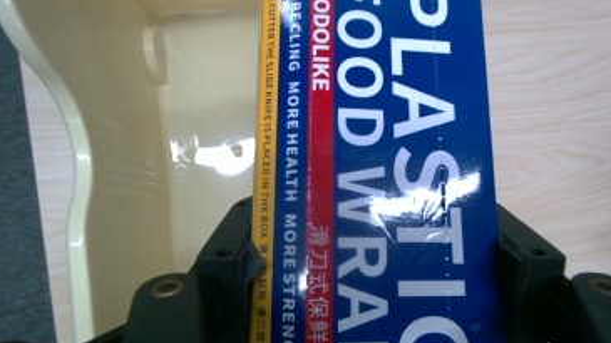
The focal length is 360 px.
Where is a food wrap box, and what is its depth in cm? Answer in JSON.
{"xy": [377, 310], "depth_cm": 7.8}
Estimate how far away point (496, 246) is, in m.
0.08
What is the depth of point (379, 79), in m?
0.09
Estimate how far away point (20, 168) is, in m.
0.96
